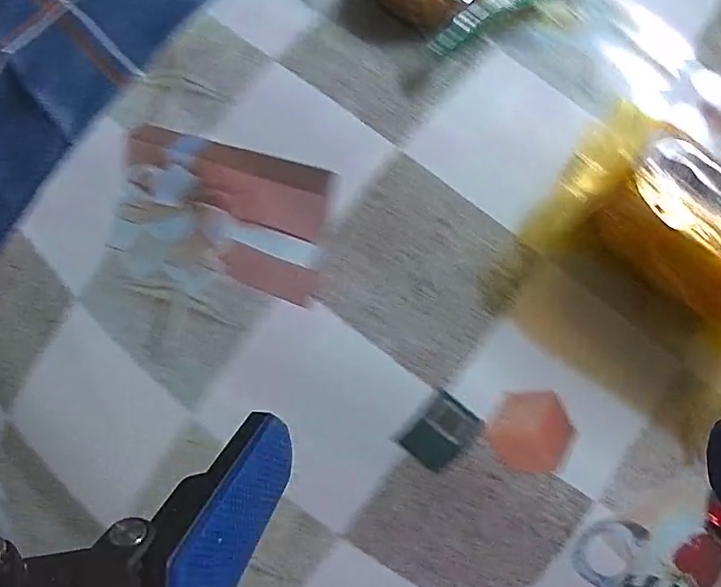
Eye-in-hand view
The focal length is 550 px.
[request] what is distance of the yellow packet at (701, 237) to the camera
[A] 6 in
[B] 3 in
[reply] [A] 6 in
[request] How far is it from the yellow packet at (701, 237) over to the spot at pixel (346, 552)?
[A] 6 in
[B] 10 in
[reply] [A] 6 in
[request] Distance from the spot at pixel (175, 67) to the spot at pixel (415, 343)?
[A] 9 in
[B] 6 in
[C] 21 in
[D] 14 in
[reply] [B] 6 in
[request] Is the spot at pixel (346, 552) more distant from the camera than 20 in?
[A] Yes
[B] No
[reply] [B] No
